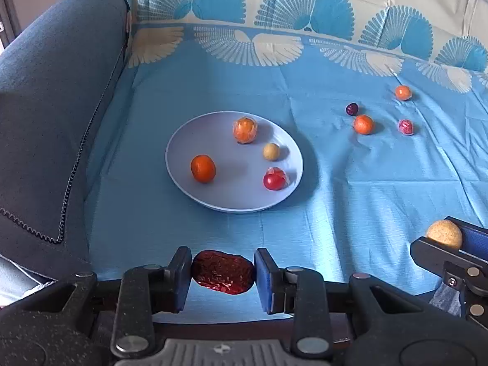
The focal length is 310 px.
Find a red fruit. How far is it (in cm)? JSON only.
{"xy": [216, 270], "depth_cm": 13.1}
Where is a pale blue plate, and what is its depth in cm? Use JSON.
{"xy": [236, 190], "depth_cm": 40.7}
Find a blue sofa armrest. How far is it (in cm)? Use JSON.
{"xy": [18, 210], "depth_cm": 24.4}
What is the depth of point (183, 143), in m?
0.44
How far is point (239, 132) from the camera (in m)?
0.45
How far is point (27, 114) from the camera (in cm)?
29.5
